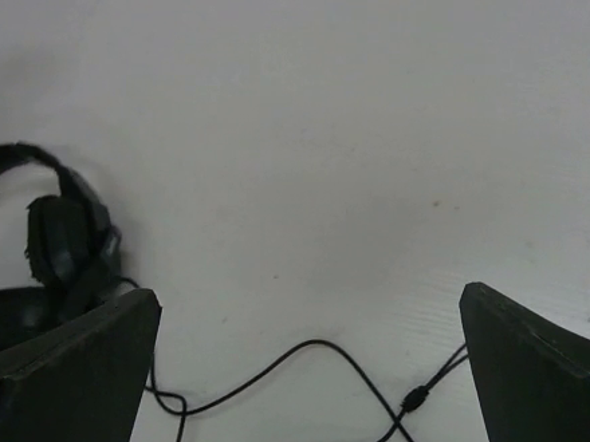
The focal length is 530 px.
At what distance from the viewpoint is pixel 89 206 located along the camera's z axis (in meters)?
0.431

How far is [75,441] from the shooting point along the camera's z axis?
0.103m

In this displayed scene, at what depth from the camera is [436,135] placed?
0.438 meters

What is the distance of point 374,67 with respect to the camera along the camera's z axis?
1.570 ft

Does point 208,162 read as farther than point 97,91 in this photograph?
No

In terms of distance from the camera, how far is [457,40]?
46.8 centimetres

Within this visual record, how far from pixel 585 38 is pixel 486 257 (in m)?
0.217

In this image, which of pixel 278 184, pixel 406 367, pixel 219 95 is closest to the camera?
pixel 406 367

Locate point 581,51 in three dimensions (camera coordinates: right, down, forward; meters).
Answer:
(0.243, -0.144, 0.434)

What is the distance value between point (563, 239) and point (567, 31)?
0.193 meters

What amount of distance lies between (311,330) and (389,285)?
0.068 metres

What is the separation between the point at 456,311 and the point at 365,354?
74 mm

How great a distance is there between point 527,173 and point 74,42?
1.585ft

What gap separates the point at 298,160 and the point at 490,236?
0.172m

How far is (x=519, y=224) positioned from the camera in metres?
0.393

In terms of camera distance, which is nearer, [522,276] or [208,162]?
[522,276]

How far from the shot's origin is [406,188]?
0.427 m

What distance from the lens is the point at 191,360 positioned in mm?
418

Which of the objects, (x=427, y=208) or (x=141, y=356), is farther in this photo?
(x=427, y=208)

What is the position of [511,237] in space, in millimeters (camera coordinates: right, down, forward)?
(164, 13, 391)

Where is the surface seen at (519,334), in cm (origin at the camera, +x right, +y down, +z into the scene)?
(4.5, 2.3, 10.3)

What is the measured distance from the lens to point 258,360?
15.93 inches

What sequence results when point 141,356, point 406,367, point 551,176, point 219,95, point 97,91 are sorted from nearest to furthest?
point 141,356, point 406,367, point 551,176, point 219,95, point 97,91
